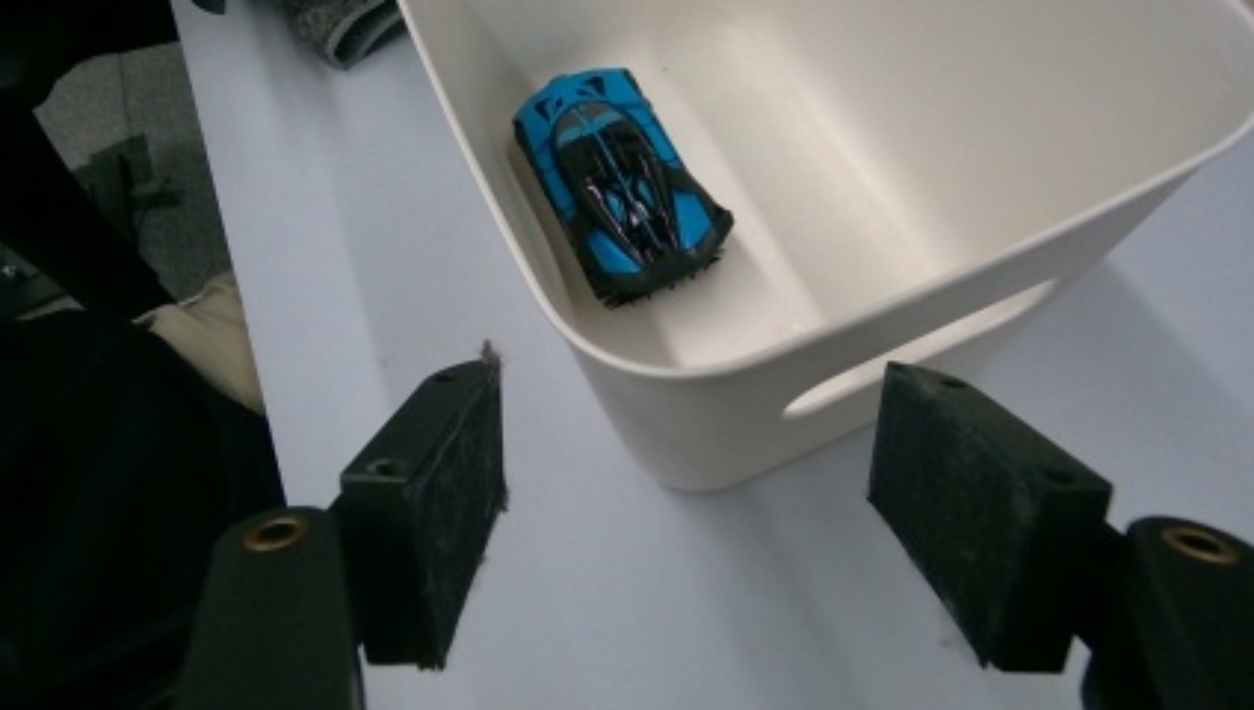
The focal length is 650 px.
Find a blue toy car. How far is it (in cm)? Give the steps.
Pixel: (622, 184)
Opposite edges: (558, 211), (673, 151)
Span in the image = sqrt((673 - 558)**2 + (211 - 151)**2) = 130 px
Real span ~ 6.1 cm
Distance from the camera = focal length * real span / span in the image = 650 * 6.1 / 130 = 30.5 cm
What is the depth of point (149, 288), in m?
0.59
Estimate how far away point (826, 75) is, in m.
0.34
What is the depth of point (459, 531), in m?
0.08
